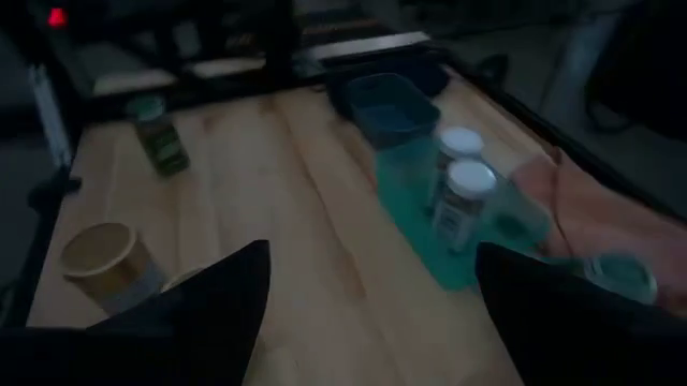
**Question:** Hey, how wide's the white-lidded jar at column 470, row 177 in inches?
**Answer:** approx. 1.6 inches

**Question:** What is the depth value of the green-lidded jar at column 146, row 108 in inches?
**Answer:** approx. 17.4 inches

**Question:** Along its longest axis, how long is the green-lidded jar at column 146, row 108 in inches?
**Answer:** approx. 4.3 inches

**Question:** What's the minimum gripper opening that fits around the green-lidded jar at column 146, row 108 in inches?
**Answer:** approx. 1.7 inches

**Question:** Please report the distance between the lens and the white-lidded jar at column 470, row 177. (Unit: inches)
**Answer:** approx. 13.5 inches

